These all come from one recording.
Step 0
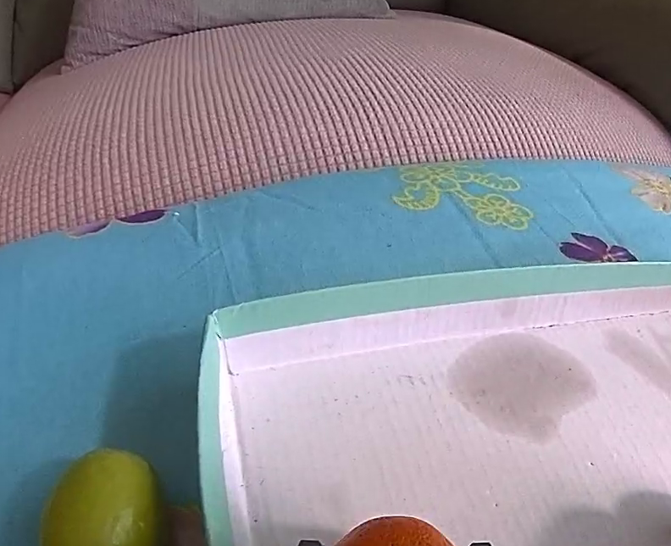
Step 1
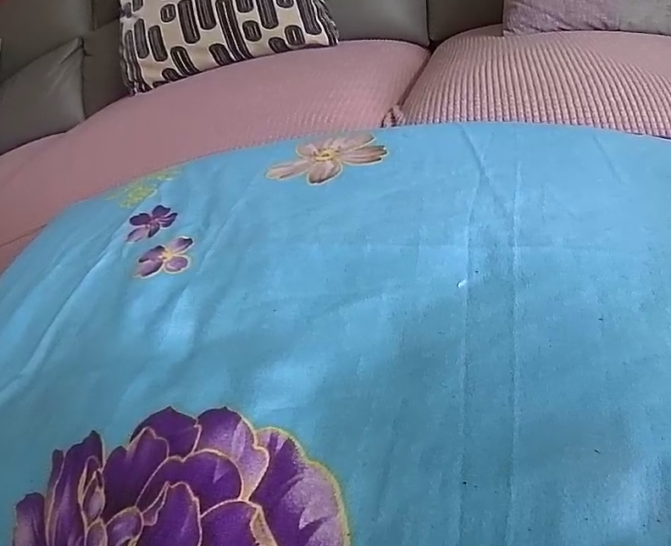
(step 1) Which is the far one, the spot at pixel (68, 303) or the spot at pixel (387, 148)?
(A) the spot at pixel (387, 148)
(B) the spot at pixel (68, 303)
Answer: (A)
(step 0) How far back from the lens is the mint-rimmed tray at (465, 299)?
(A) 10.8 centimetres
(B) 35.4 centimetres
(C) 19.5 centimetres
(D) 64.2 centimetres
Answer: (C)
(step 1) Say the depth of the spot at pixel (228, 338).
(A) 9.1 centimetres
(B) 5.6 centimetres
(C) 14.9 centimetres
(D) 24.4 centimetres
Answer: (D)
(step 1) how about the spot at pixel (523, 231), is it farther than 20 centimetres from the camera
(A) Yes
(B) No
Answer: (A)
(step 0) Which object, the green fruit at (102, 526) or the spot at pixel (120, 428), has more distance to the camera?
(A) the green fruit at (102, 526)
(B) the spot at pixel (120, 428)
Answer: (B)
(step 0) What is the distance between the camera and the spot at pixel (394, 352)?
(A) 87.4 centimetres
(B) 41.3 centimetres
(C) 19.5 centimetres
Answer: (C)
